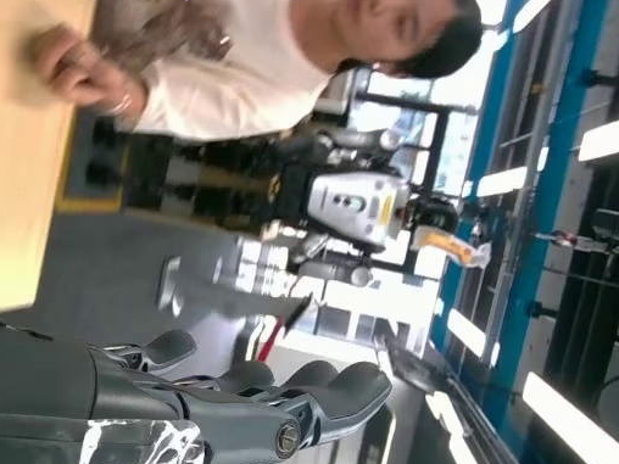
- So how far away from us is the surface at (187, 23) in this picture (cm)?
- 94.5 centimetres
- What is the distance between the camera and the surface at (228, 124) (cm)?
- 97.3 centimetres
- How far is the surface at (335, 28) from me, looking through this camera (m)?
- 0.903 metres
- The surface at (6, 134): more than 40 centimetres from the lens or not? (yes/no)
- yes
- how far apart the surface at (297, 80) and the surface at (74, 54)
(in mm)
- 512 millimetres
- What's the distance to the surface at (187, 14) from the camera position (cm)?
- 94.5 centimetres
